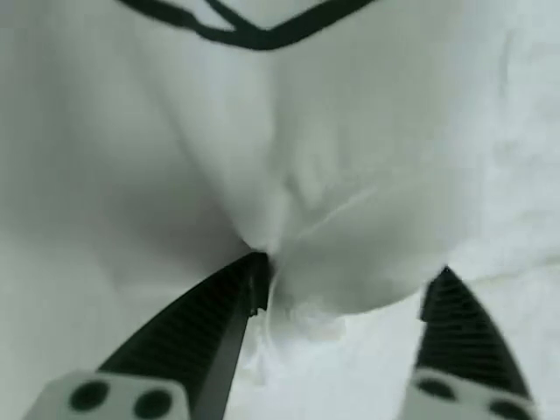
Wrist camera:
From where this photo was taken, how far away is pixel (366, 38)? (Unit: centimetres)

10.4 cm.

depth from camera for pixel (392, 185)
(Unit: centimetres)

12.4 cm from the camera.

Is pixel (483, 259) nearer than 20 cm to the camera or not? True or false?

true

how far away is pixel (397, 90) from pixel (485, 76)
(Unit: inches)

About 0.9 in, straight-line.

